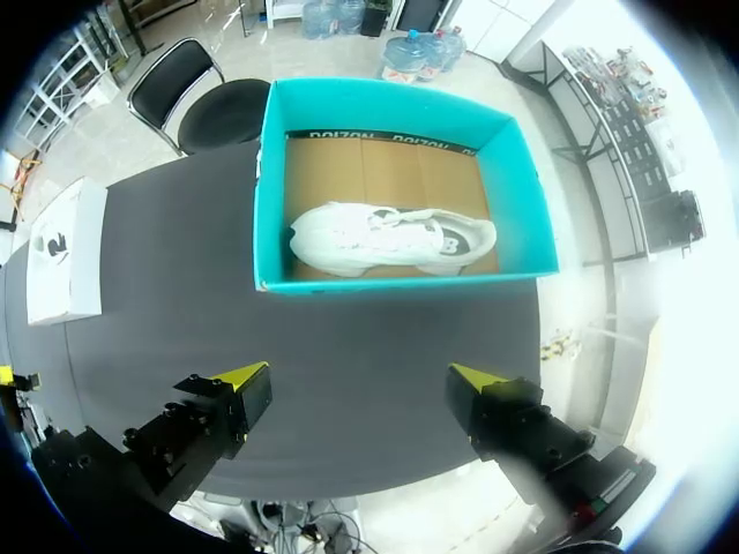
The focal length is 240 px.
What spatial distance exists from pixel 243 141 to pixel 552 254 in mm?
799

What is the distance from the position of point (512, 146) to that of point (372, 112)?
0.253 m

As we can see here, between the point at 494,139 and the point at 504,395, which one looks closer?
the point at 504,395

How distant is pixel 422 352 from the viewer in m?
0.393

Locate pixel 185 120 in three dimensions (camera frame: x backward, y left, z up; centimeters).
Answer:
(-54.5, 61.8, 55.9)

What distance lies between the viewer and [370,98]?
0.291 m

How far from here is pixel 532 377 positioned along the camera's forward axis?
17.12 inches

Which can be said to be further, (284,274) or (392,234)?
(284,274)

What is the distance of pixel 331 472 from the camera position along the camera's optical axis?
1.143ft

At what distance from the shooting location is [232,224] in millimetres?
358

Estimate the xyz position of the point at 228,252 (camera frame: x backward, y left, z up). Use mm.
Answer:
(-354, 218, 45)

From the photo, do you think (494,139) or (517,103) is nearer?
(494,139)

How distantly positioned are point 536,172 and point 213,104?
3.096 ft

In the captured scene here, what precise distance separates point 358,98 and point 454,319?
0.397 metres

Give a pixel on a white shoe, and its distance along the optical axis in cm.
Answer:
(393, 236), 29.9 cm

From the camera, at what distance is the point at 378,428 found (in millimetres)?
370

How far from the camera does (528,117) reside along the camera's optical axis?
1.573 m

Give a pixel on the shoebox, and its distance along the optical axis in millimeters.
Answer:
(398, 283), 232 millimeters

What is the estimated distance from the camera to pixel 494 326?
42.2cm
